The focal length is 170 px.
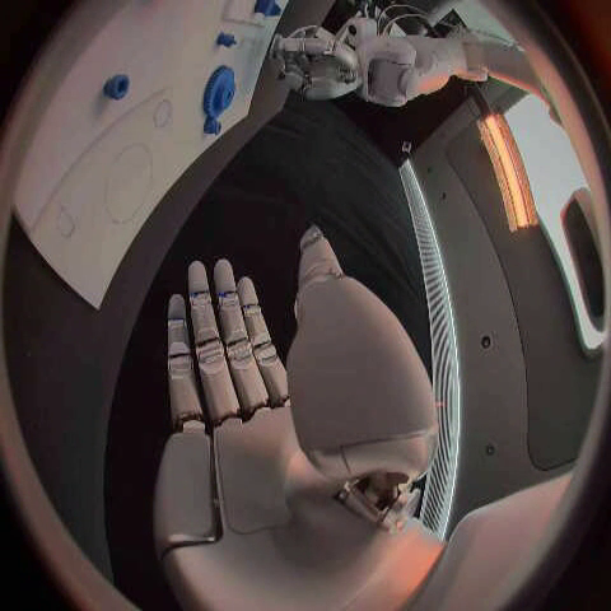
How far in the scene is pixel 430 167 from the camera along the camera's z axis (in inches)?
61.65

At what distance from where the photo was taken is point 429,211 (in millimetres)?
1490

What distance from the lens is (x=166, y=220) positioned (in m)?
0.20

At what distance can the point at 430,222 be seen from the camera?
1.46 meters

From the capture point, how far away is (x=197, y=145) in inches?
7.09

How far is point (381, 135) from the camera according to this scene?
6.301 feet

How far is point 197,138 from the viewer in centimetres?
17.0

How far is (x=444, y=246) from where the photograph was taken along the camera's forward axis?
1250mm
